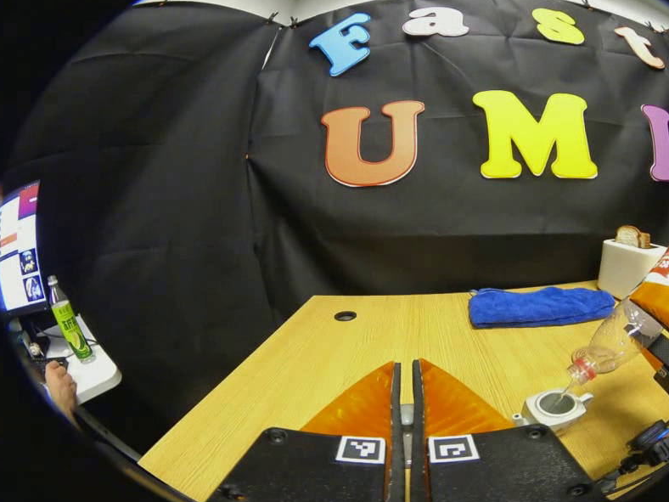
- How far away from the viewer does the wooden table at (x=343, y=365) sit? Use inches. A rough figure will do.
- 16 in
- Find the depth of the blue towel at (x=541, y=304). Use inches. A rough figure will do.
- 17 in
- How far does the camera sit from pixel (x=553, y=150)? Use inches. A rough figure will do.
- 19 in
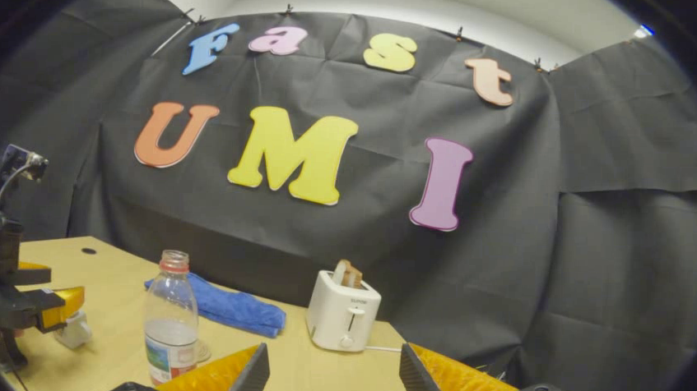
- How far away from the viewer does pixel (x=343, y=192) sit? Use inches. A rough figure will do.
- 30 in
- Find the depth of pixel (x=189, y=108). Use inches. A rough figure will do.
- 34 in
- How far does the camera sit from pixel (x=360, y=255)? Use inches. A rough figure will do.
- 29 in
